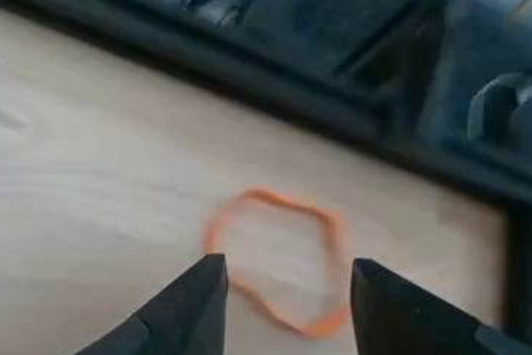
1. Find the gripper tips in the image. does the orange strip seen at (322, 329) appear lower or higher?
Lower
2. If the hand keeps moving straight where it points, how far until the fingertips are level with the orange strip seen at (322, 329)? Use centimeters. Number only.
5.9
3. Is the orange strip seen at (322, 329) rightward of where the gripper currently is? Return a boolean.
True
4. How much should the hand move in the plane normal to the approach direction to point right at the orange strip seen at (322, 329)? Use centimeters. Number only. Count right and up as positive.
1.8, -5.9
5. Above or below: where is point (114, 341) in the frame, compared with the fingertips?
Below
